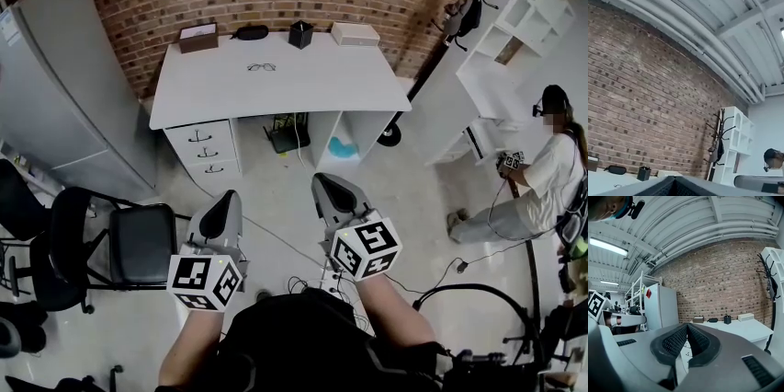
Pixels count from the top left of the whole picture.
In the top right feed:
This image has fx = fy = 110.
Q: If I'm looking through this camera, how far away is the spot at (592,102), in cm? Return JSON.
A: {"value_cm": 83.7}
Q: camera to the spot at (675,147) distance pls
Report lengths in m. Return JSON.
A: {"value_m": 1.299}
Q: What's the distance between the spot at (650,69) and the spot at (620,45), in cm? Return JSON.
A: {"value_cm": 42.7}
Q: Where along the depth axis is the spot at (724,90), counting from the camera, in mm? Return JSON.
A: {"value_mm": 2236}
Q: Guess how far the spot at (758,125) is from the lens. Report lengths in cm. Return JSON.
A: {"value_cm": 239.6}
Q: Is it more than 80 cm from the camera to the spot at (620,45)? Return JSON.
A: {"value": true}
